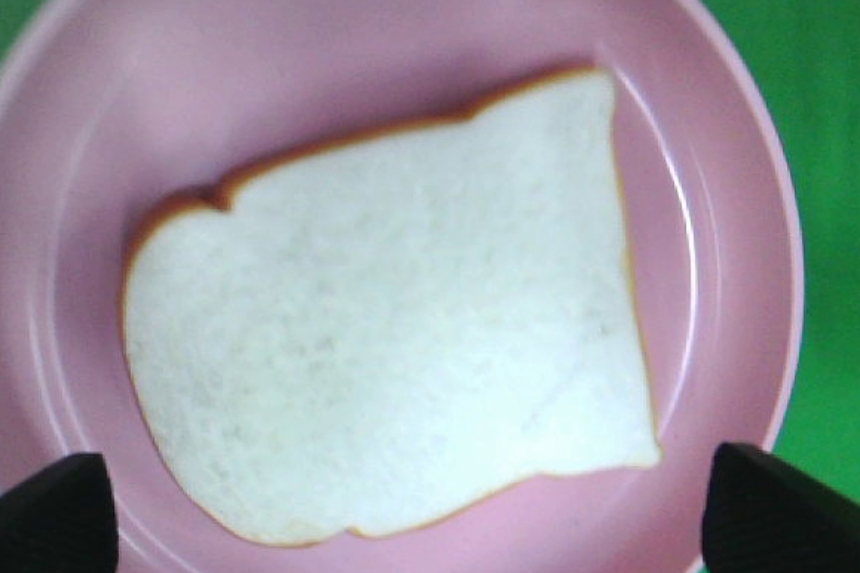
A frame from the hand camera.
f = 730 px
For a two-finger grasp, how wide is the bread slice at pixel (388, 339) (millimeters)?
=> 130
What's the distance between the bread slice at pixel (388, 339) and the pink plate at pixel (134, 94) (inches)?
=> 3.3
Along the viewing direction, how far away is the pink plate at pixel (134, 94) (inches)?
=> 6.7
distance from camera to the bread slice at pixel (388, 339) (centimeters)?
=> 18.6
